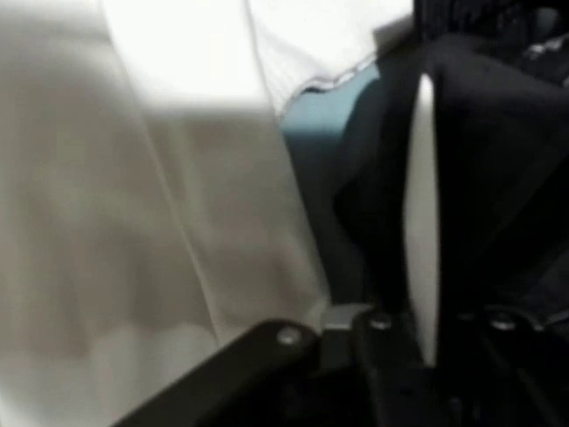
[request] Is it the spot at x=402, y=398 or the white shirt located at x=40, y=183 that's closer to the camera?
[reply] the spot at x=402, y=398
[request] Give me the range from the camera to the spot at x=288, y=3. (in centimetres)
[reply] approx. 18.0 cm
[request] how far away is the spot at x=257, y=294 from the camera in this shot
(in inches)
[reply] approx. 7.0 in
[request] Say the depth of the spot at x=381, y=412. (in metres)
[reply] approx. 0.092 m
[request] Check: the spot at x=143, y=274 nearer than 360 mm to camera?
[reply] yes
